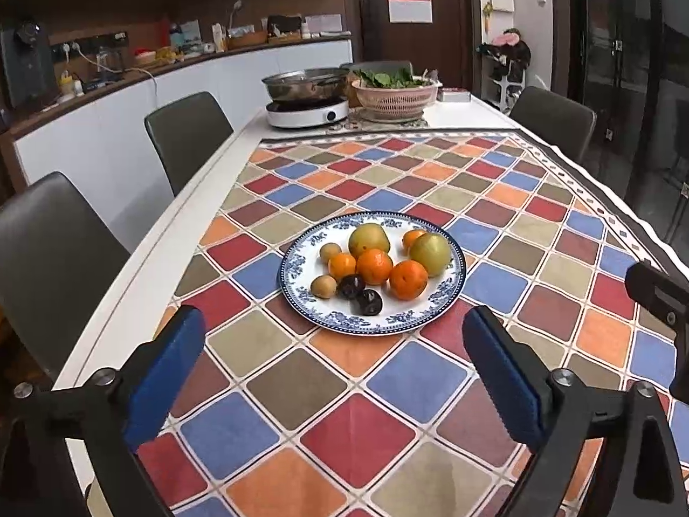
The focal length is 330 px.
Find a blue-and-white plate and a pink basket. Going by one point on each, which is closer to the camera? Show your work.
Blue-and-white plate: pixel (300, 267), depth: about 39.8 cm
Pink basket: pixel (392, 104), depth: about 86.2 cm
Compare the depths: 39.8 < 86.2
Closer: blue-and-white plate
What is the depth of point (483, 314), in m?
0.099
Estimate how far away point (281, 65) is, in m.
1.932
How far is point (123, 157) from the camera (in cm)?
105.1
